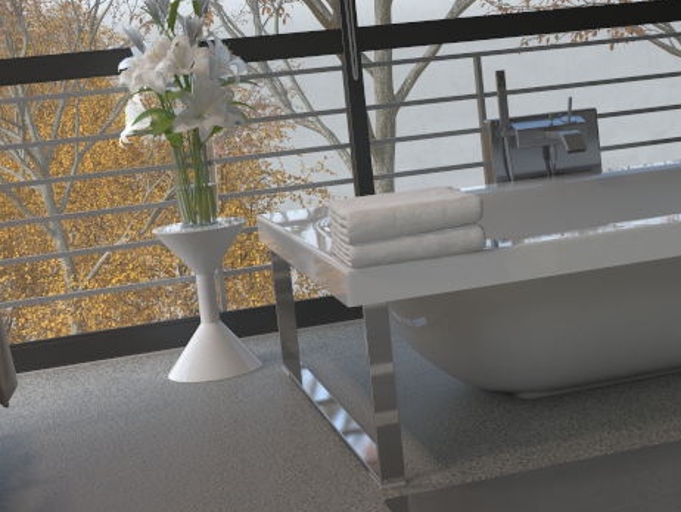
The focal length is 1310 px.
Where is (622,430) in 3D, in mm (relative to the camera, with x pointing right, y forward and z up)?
(693, 3213, -427)

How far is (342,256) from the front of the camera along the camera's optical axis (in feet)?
9.96

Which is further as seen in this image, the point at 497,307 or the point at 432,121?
the point at 432,121

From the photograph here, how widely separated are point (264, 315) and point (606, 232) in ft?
6.69

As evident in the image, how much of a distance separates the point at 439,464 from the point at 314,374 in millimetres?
1088

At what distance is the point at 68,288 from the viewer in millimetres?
36366

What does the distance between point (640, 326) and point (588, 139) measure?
3.95 feet

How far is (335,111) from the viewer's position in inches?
302

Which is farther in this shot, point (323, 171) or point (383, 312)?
point (323, 171)

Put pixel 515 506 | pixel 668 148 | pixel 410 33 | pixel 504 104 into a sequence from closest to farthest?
pixel 515 506 < pixel 504 104 < pixel 410 33 < pixel 668 148

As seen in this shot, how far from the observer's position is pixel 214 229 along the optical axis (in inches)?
165

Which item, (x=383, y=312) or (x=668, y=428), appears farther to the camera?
(x=668, y=428)

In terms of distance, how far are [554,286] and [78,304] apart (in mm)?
33245

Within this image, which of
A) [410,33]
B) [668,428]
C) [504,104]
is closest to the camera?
[668,428]

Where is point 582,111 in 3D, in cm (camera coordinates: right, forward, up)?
(84, 445, 50)

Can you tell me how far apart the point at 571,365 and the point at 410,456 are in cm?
53

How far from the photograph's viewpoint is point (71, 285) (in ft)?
123

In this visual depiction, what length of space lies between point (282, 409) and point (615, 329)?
99 cm

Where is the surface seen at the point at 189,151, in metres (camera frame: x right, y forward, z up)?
(-0.48, 4.22, 0.34)

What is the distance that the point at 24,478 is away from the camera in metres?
3.45

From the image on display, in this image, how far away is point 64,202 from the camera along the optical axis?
38117 millimetres

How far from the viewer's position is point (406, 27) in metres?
4.84

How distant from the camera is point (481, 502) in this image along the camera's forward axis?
9.34 feet
